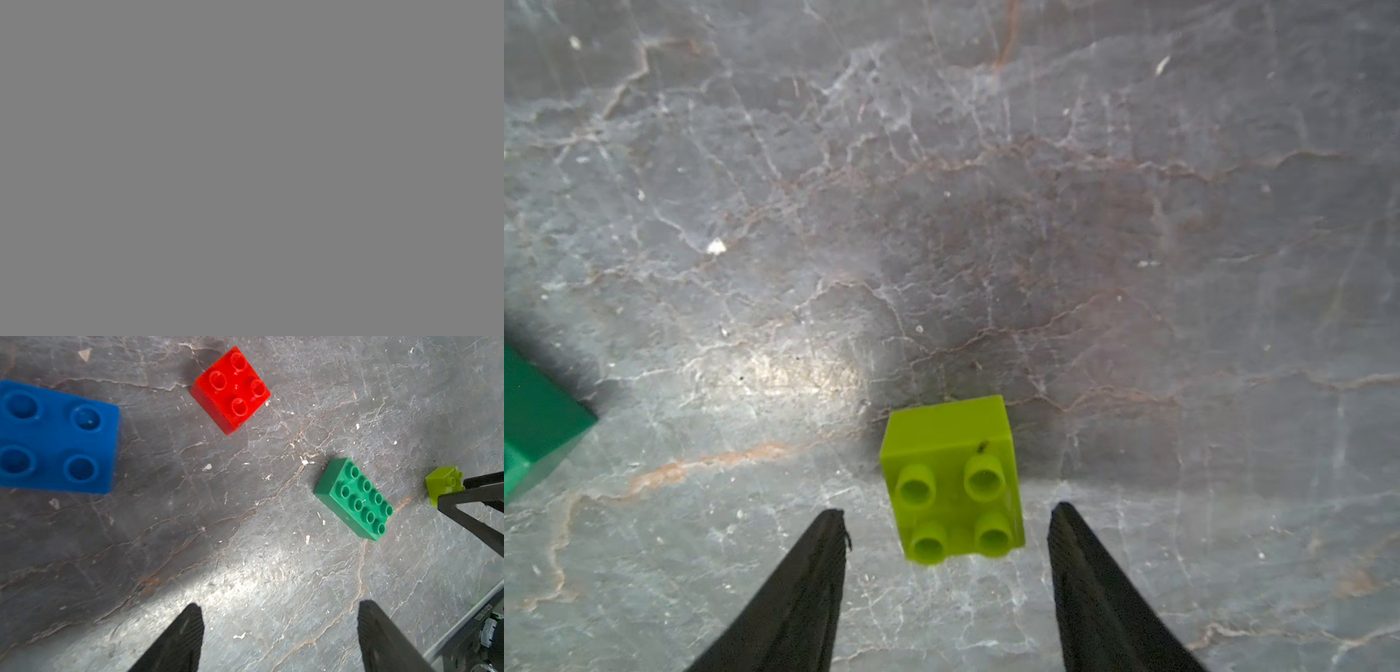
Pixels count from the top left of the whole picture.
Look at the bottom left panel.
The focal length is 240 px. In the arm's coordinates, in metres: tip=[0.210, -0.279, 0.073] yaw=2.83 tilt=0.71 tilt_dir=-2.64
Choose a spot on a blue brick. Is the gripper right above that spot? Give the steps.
Blue brick: pixel (52, 438)
Going straight down, the gripper lands at: (228, 570)
Error right in the picture ≈ -0.074 m
Error up in the picture ≈ 0.064 m
Picture right, in the arm's axes = (cos(yaw), sin(yaw)) = (cos(2.83), sin(2.83)) = (-0.952, 0.307)
Picture up, in the arm's axes = (-sin(yaw), cos(yaw)) = (-0.307, -0.952)
Move = error right × picture right + error up × picture up = -0.074 × (-0.952, 0.307) + 0.064 × (-0.307, -0.952) = (0.051, -0.084) m
Target = tip + move = (0.210, -0.279) + (0.051, -0.084) = (0.261, -0.363) m
Length of the move = √(0.051² + (-0.084)²) = 0.098 m
Lined up (within 0.02 m)? 0.098 ≥ 0.02, so no
